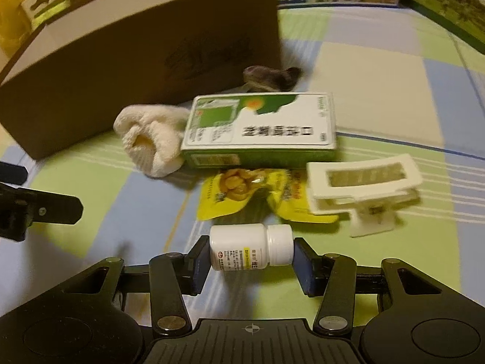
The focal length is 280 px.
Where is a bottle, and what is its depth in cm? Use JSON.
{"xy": [249, 245], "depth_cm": 13.3}
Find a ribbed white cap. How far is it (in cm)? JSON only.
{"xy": [280, 237], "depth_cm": 13.6}
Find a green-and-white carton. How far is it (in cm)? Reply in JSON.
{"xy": [253, 130], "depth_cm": 20.3}
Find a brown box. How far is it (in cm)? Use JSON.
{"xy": [175, 34], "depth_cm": 22.8}
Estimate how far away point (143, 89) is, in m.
0.267
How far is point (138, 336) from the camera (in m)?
0.050
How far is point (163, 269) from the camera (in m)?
0.085
